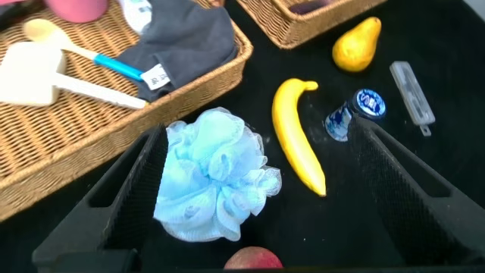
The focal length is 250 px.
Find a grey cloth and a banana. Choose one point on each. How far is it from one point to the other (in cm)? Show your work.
Grey cloth: at (186, 42), depth: about 33.9 cm
Banana: at (293, 141), depth: about 33.6 cm
Offset across the image: about 20.2 cm
Depth offset = 33.9 - 33.6 = 0.3 cm
Distance = sqrt(offset across the image^2 + depth offset^2) = sqrt(20.2^2 + 0.3^2) = 20.2 cm
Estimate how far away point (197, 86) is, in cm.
30.3
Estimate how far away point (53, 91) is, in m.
0.298
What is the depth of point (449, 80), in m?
0.488
